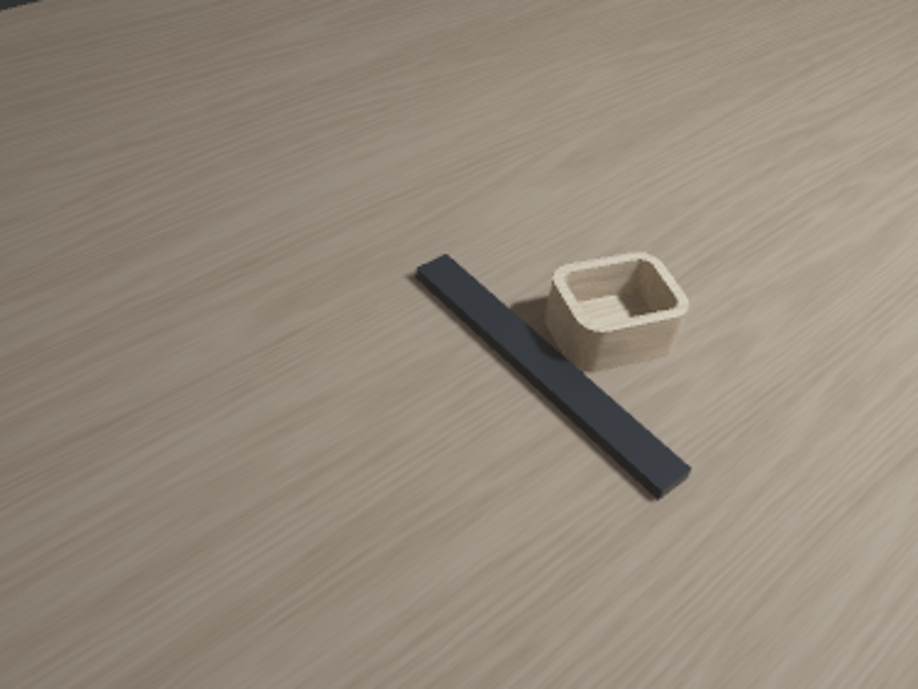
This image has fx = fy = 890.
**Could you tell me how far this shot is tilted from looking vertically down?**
44 deg.

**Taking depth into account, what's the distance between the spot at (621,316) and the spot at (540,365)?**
85 mm.

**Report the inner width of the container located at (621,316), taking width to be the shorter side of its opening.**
53 mm.

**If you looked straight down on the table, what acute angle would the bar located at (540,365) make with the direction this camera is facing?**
44 deg.

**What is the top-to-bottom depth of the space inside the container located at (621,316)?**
33 mm.

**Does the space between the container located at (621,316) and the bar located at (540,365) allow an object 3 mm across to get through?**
Yes.

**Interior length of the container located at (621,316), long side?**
71 mm.

